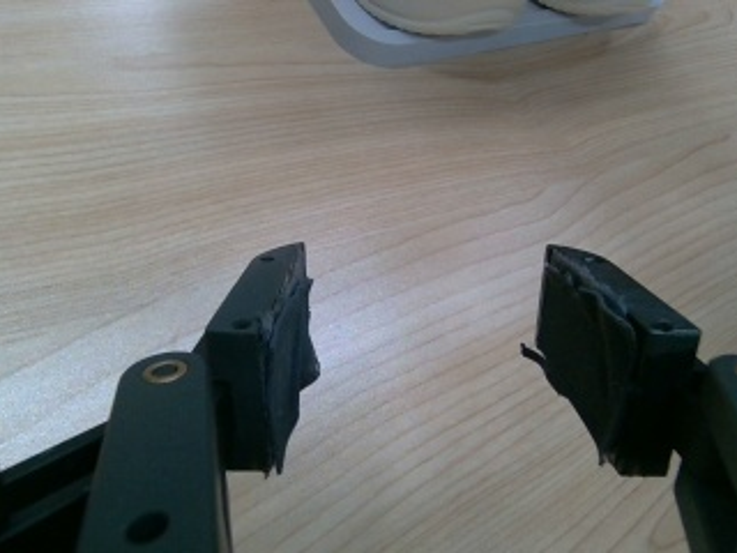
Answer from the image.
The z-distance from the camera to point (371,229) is 18.1 cm.
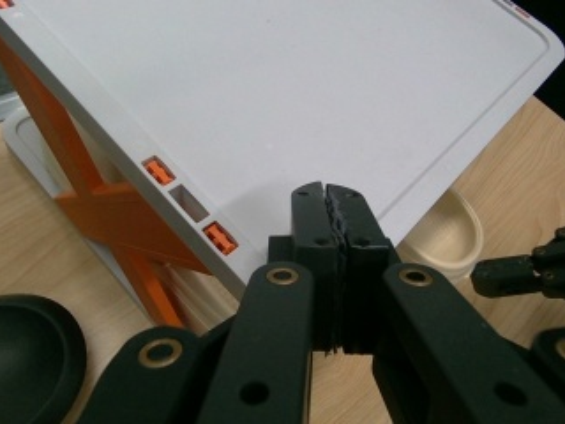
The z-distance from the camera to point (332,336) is 8.2 cm.
